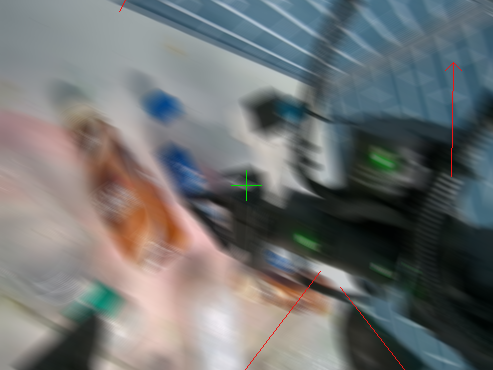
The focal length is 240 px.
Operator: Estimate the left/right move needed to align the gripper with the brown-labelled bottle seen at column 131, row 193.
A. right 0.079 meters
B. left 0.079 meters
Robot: B
